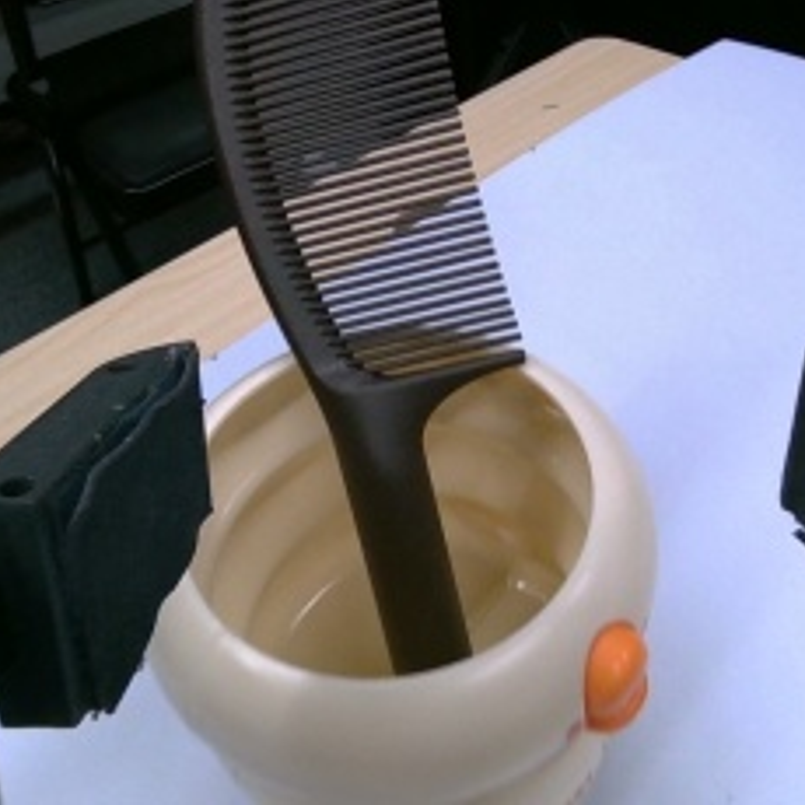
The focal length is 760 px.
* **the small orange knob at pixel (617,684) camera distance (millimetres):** 124
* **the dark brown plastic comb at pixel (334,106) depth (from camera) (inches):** 5.7
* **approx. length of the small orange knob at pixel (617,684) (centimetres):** 1.8
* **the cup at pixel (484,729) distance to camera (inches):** 4.7
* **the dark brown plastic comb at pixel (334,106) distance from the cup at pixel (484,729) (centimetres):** 11.4
